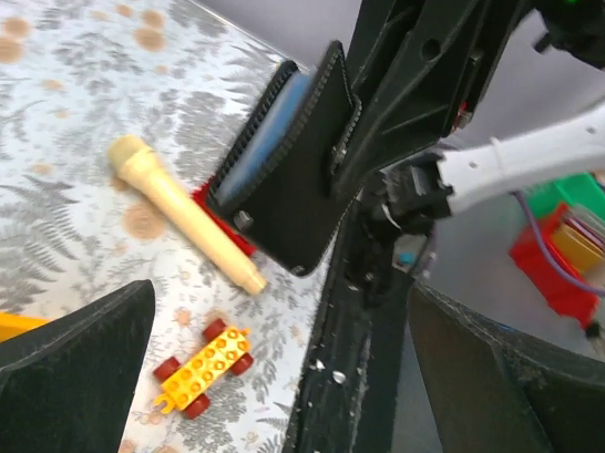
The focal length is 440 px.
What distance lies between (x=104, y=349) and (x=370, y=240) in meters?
0.54

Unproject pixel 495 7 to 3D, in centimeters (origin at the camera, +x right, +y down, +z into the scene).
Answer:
(8.6, -9.8, 19.8)

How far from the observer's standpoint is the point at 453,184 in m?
0.51

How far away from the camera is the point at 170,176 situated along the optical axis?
490 millimetres

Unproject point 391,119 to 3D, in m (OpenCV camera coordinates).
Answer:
(0.044, -0.053, 0.216)

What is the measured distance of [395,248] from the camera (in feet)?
2.15

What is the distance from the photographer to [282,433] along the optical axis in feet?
1.53

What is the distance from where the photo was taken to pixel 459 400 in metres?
0.11

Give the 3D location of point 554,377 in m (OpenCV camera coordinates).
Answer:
(0.041, 0.025, 0.072)

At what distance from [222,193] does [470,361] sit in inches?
4.08

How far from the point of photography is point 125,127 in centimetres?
52.9

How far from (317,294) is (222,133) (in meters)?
0.25

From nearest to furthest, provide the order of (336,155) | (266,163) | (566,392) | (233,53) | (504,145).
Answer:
(566,392) → (266,163) → (336,155) → (504,145) → (233,53)

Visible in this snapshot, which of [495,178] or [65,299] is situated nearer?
[65,299]

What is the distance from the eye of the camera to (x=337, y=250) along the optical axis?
599mm

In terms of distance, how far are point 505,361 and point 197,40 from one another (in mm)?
662

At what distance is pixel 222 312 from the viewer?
0.49 m

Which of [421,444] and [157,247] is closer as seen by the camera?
[157,247]

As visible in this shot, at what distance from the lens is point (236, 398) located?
459 millimetres

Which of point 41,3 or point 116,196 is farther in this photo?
point 41,3

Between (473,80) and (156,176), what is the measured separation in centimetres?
35.3

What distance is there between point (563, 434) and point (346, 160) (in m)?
0.16

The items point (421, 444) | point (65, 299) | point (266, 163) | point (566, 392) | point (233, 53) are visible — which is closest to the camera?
point (566, 392)
